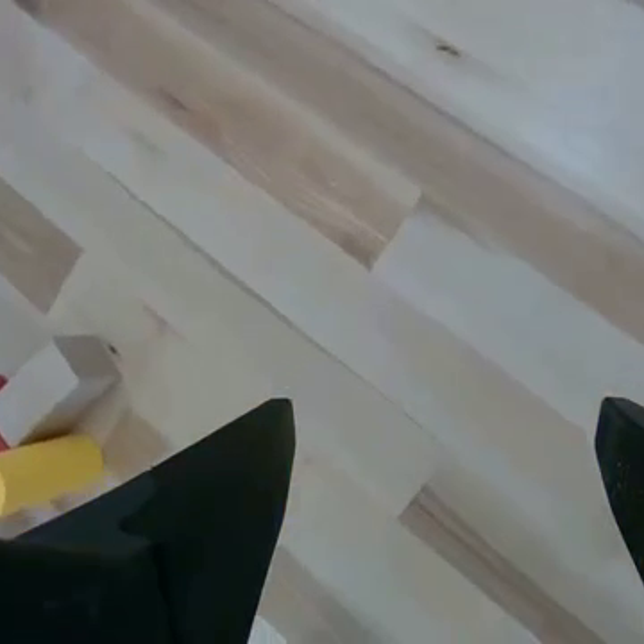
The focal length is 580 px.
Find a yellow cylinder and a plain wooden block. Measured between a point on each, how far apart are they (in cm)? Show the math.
Yellow cylinder: pixel (15, 480), depth ≈ 27.0 cm
Plain wooden block: pixel (67, 376), depth ≈ 29.1 cm
Gap across the image ≈ 4.9 cm
Depth gap = 29.1 − 27.0 = 2.1 cm
Distance = √(gap across the image² + depth gap²) = √(4.9² + 2.1²) = 5.3 cm
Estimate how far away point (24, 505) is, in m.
0.277
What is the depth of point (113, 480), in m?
0.320
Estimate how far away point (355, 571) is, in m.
0.280
